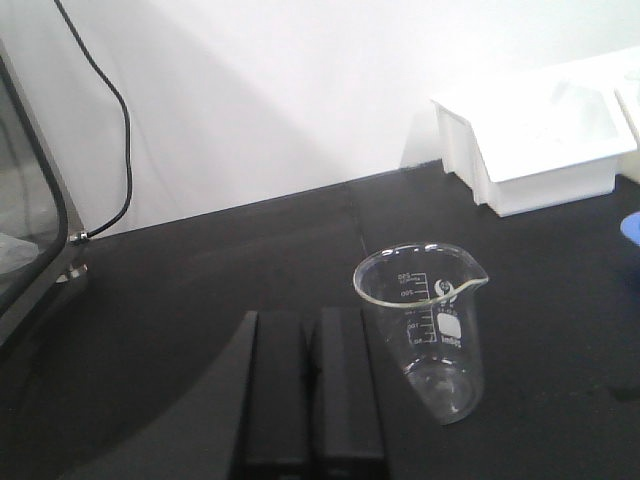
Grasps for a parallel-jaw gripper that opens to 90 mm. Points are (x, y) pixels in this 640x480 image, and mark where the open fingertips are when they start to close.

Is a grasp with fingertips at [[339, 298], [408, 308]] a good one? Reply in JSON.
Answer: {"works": true}

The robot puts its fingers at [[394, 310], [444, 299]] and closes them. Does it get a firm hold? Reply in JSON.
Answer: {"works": false, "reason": "misses"}

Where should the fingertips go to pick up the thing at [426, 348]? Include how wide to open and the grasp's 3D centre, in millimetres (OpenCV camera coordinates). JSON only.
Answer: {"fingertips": [[356, 313], [491, 295]], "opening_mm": 90, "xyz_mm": [76, 56, 334]}

